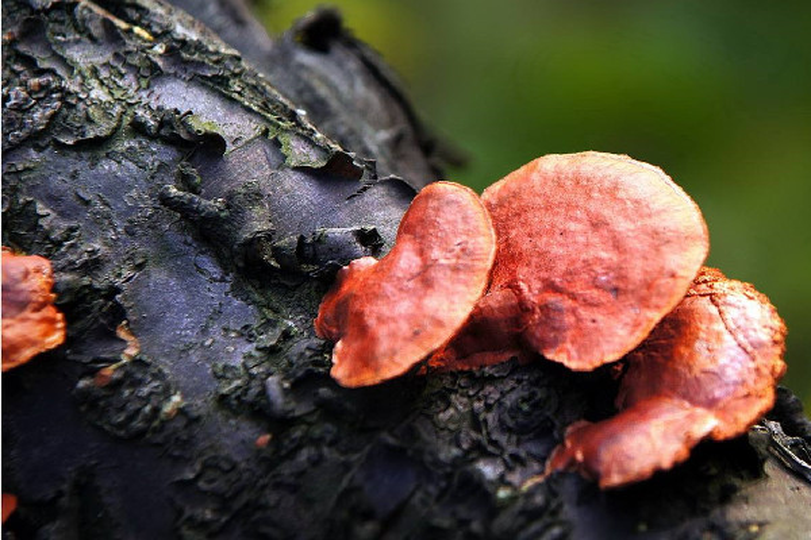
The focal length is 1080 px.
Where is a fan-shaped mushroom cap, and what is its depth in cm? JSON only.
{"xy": [685, 385], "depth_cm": 24.9}
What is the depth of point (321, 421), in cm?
25.5
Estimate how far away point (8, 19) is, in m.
0.30
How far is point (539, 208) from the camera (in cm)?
28.0
